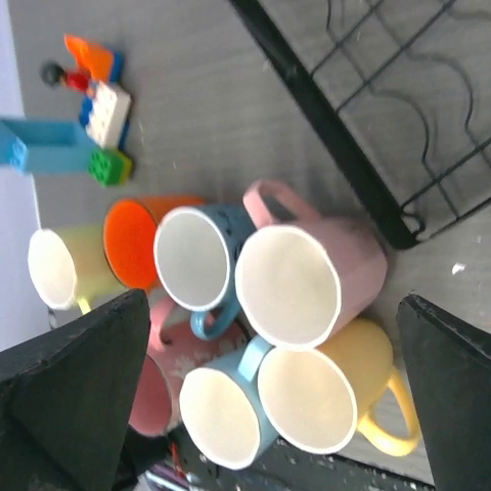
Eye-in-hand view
With x set to the light blue mug at <233, 434>'s center column, would img[:, :x] contain the orange mug at <134, 215>'s center?
yes
Suppose a fan blew on the orange mug at <134, 215> from the side that faces away from the centre of the picture. Which way would it get pushed, right or left?
right
Judging by the camera image, is 'the gripper is not to the left of the pink mug at <179, 352>' false or true?
true
As the camera sees it, on which side, left or right, is the yellow mug at <323, 384> free to be touched without a sideways swipe also catching the pink mug at <179, 352>?
right
If this photo were printed on thin paper and viewed from the printed side, on which side would the yellow mug at <323, 384> be: right or left?
right
